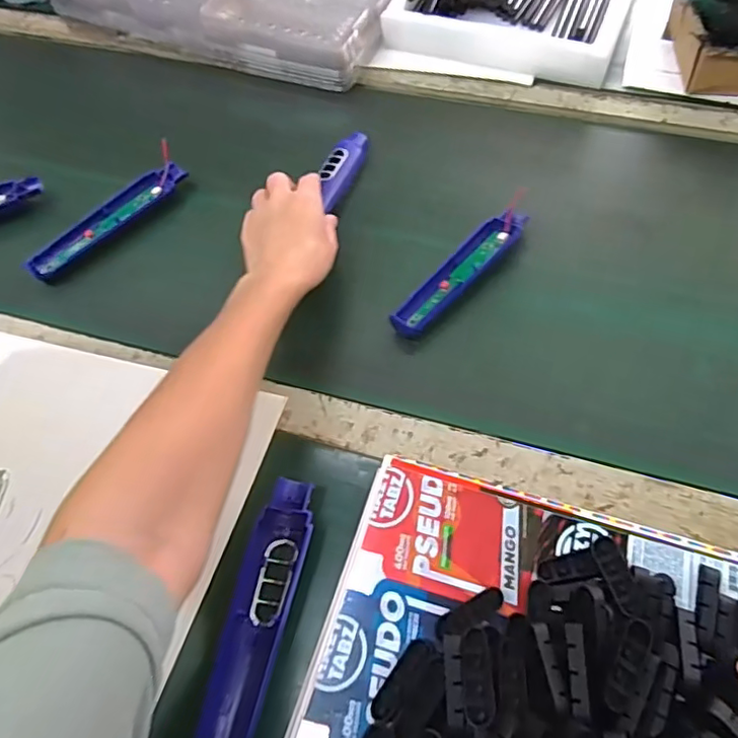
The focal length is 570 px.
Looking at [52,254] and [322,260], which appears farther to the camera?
[52,254]

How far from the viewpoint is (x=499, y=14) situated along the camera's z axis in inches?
26.54

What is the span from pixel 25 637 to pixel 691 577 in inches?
14.26

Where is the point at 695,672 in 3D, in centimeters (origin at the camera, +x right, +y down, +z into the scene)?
(18.6, 17.0, 32.8)

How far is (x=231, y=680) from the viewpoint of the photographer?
0.395 metres

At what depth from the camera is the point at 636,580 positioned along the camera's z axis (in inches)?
14.29

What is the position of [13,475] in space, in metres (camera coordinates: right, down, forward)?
(-0.264, 0.075, 0.494)

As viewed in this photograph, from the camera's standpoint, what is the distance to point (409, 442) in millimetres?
458

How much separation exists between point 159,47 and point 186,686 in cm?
70.6

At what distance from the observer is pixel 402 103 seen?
65.2cm

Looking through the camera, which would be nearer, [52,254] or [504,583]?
[504,583]

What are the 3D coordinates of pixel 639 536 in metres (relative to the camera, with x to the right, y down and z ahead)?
(0.187, 0.113, 0.389)

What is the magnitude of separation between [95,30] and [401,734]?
92.3cm

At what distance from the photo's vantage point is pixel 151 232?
61.2 cm

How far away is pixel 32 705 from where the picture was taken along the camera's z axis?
0.810 feet

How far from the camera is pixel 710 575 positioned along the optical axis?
1.178 ft

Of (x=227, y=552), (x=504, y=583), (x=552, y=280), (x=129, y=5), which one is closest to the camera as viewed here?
(x=504, y=583)

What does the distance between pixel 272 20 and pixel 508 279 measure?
19.02 inches

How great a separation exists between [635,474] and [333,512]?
224mm

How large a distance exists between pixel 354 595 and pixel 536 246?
1.066 feet

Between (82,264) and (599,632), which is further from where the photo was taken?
(82,264)

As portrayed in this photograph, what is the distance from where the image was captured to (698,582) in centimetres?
36.9

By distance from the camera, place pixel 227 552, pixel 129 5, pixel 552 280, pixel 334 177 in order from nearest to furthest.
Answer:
pixel 227 552, pixel 552 280, pixel 334 177, pixel 129 5
